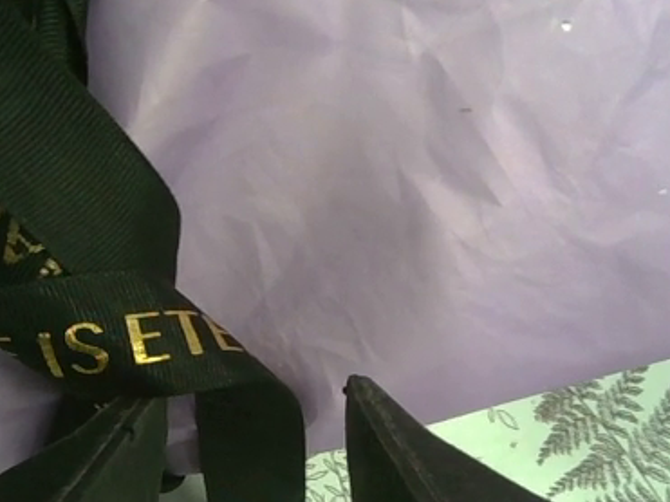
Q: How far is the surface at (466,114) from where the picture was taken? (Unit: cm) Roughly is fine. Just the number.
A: 15
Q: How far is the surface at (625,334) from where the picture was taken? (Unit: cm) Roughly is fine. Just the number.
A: 18
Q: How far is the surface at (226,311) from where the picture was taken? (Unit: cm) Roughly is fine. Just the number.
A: 16
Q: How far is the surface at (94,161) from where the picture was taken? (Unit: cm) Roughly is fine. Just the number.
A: 13
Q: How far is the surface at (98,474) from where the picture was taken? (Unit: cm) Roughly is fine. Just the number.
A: 9
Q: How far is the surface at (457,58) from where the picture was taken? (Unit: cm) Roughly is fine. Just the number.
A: 15
